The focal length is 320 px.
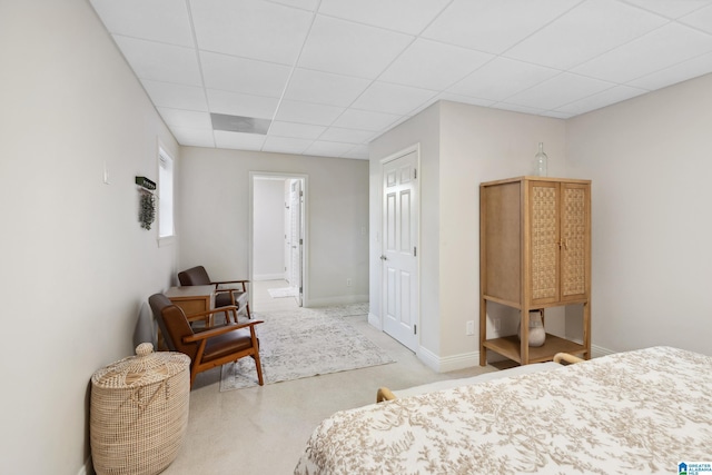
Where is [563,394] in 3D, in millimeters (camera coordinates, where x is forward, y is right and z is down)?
(1277, 818, 618)

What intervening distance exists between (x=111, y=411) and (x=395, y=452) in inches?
59.1

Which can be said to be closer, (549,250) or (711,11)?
(711,11)

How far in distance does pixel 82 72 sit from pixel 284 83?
4.39ft

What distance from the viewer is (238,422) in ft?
7.34

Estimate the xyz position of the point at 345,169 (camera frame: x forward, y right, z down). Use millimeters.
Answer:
(5527, -180, -1157)

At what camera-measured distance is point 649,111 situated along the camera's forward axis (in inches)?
110

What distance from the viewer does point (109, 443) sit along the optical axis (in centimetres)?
161

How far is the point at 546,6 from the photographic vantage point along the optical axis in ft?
5.57

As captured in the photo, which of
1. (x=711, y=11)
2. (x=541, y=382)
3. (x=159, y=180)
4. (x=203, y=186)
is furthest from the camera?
(x=203, y=186)

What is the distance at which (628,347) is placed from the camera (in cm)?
297

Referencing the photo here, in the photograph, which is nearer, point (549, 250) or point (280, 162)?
point (549, 250)

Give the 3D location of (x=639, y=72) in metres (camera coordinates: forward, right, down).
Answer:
(2.43, 2.12, -1.23)

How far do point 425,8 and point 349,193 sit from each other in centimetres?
391

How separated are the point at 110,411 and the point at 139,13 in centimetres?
208

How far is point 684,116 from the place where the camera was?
2576 mm

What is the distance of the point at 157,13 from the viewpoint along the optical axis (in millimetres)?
1754

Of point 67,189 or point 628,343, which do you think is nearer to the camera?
point 67,189

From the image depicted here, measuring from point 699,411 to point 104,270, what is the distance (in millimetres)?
2849

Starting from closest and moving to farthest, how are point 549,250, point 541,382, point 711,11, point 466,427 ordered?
point 466,427, point 541,382, point 711,11, point 549,250

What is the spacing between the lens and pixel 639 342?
288 cm

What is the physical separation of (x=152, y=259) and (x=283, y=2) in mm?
2517

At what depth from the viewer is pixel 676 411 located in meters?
1.16
